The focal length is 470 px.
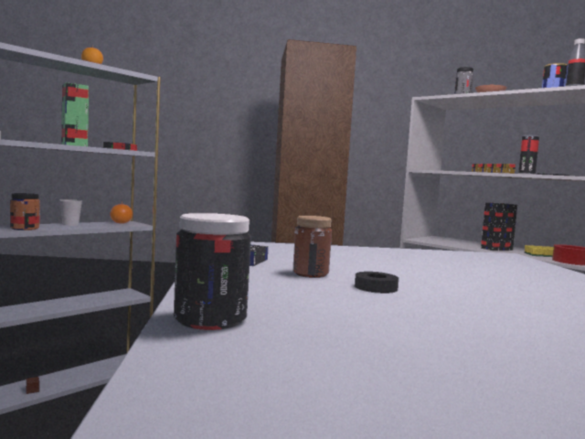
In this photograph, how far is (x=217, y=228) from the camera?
0.483 m

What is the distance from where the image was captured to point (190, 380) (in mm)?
376

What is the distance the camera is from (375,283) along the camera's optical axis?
27.38 inches

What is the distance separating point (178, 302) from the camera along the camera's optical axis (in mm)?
499

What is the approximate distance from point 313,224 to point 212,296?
0.308 metres

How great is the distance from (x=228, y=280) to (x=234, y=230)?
2.06 inches

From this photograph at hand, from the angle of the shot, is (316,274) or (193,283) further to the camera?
(316,274)

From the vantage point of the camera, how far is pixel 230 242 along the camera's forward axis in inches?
19.16

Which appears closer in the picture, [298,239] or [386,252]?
[298,239]

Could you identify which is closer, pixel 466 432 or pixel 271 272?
pixel 466 432

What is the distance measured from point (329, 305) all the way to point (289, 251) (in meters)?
0.422

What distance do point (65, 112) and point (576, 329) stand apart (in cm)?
154.7

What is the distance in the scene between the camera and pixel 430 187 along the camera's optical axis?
6.361ft

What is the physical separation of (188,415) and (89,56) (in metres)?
1.535

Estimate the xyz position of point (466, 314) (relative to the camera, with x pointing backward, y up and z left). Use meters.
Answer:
(-0.610, -0.123, -0.226)

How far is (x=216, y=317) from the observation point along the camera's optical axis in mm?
489

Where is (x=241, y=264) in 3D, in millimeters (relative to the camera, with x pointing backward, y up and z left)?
(-500, -48, 53)

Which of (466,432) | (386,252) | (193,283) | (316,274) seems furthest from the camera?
(386,252)

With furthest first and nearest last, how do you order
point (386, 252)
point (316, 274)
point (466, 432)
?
point (386, 252)
point (316, 274)
point (466, 432)

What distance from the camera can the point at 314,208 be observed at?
2560mm

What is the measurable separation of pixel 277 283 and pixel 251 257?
134mm

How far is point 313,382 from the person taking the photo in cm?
38.3

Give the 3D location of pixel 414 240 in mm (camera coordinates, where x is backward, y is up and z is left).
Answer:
(-1824, -80, -473)
